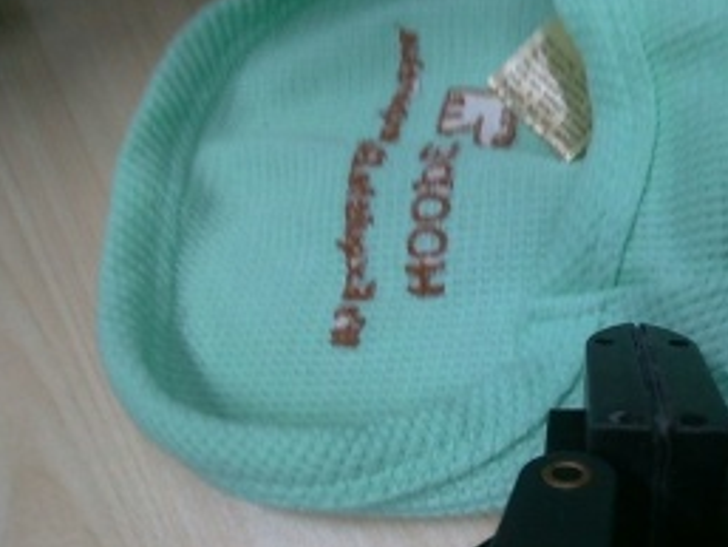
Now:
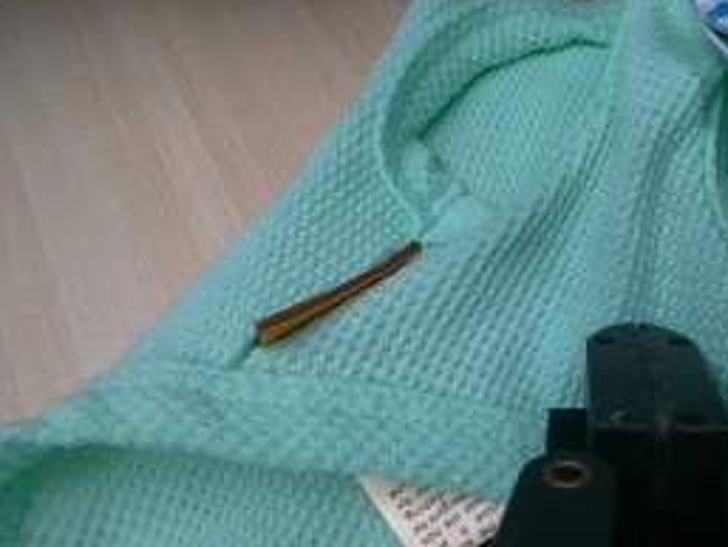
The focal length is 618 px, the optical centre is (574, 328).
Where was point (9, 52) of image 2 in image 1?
[89, 85]
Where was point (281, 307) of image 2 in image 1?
moved
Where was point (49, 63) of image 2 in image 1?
[123, 91]
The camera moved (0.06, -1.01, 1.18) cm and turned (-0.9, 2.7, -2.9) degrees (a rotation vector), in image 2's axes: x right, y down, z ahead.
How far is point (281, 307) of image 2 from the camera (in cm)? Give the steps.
Match in image 1: it moved, so can't triangulate
Depth by eye ≈ 12.5 cm
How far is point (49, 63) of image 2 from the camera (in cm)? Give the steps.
Match in image 1: (123, 91)
Lens distortion: small
Without the rotation = (123, 91) rotated by (0.9, -2.7, 2.9) degrees = (87, 47)
Disparity in x = 87 − 49 = 38 px
Pixels from centre = 87 − 574 = -487 px
Depth = (focal length × move right − pixels from centre × move ahead) ÷ disparity = (618 × 0.06 − (-487) × 1.18) ÷ 38 = (37.08 − (-574.66)) ÷ 38 = 611.74 ÷ 38 = 16.1 cm
